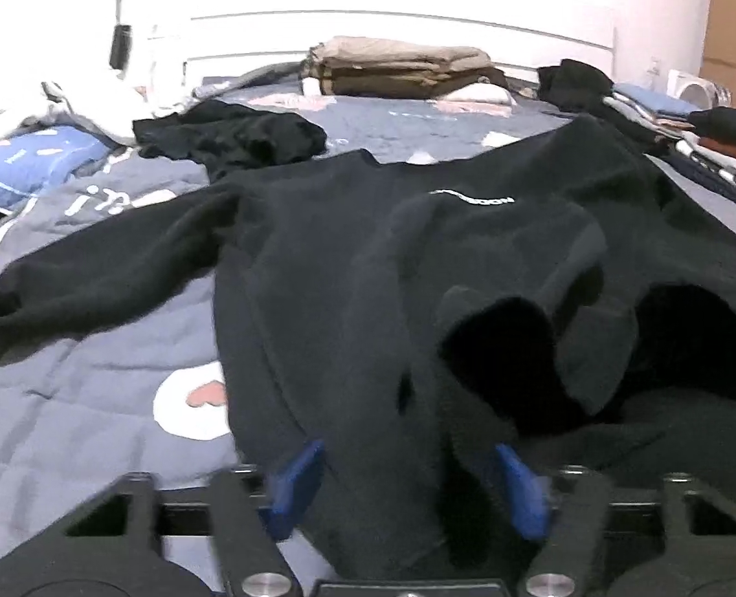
Input: Estimate the depth separation of the spot at (337, 26) relative to the spot at (234, 482). Use inches.
Output: 58.5 inches
Input: Measure how much further back the spot at (200, 103) is relative to the spot at (489, 196). Use inches.
Output: 13.1 inches
Input: What's the depth of the spot at (84, 358) in this frame? Use inches.
Output: 11.4 inches
Input: Of the spot at (234, 322) and the spot at (478, 110), which is a longer way from the camera?
Output: the spot at (478, 110)
